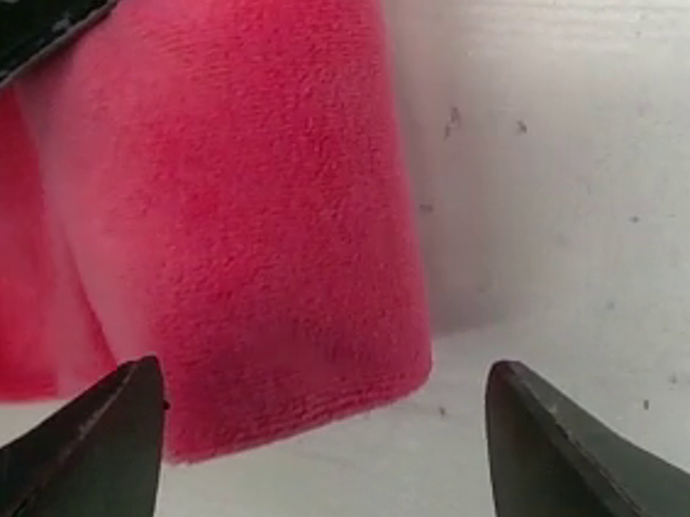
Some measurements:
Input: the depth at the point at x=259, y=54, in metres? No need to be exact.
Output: 0.17 m
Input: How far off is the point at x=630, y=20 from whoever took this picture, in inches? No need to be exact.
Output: 8 in
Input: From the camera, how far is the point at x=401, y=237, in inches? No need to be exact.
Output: 7 in
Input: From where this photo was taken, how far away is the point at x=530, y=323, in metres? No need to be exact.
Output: 0.22 m
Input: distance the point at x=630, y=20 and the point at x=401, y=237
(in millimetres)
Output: 70 mm
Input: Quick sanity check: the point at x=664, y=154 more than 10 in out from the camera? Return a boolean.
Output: false
